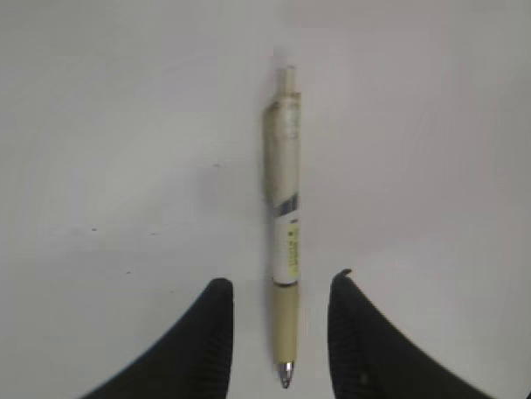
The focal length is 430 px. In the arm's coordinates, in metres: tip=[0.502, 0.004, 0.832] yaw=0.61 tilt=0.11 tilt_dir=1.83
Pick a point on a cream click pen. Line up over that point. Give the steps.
Cream click pen: at (286, 235)
Spot straight below the gripper: (273, 229)
Error right in the picture ≈ 0.006 m
Error up in the picture ≈ -0.004 m
Picture right, in the arm's axes = (cos(yaw), sin(yaw)) = (cos(0.61), sin(0.61)) = (0.820, 0.573)
Picture up, in the arm's axes = (-sin(yaw), cos(yaw)) = (-0.573, 0.820)
Move = error right × picture right + error up × picture up = 0.006 × (0.820, 0.573) + (-0.004) × (-0.573, 0.820) = (0.007, 0.000) m
Goal = tip + move = (0.502, 0.004) + (0.007, 0.000) = (0.509, 0.004) m
Length of the move = √(0.007² + 0.000²) = 0.007 m
Lined up before moving (within 0.02 m)? 0.007 < 0.02, so yes
